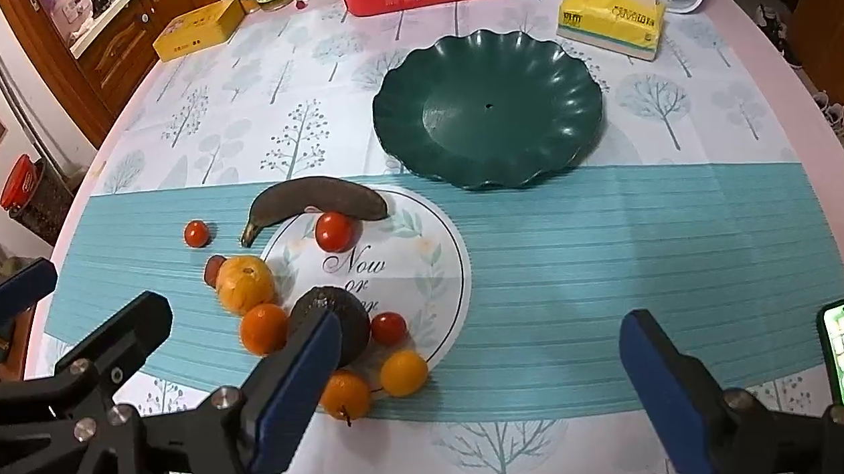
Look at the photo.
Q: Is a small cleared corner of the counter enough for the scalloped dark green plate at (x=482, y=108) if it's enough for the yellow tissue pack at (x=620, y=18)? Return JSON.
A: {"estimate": "no"}
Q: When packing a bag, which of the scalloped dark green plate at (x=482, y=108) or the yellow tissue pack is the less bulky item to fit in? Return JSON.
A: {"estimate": "the yellow tissue pack"}
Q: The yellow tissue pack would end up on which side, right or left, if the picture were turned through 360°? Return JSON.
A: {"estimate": "right"}
